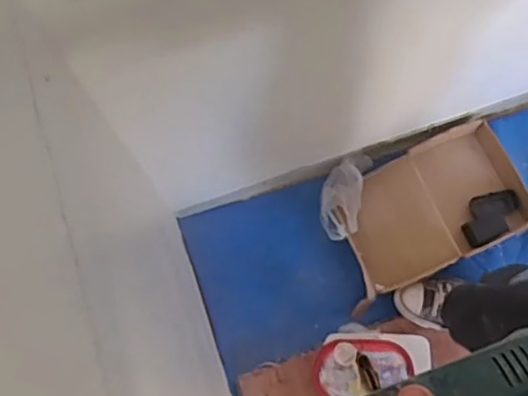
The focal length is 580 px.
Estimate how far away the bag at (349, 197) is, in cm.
130.2
